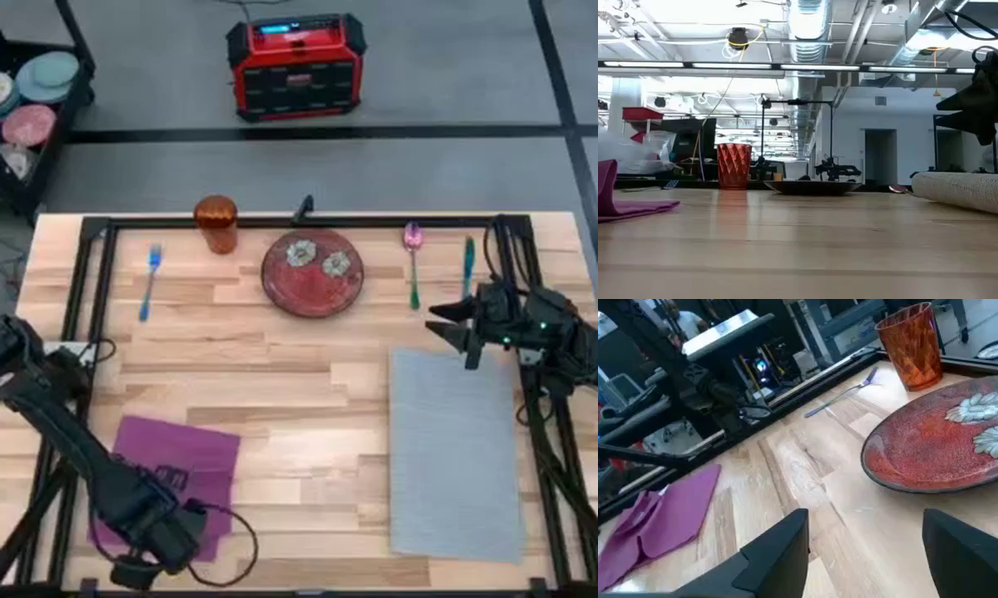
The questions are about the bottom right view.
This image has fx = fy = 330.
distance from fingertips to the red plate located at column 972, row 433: 29.1 cm
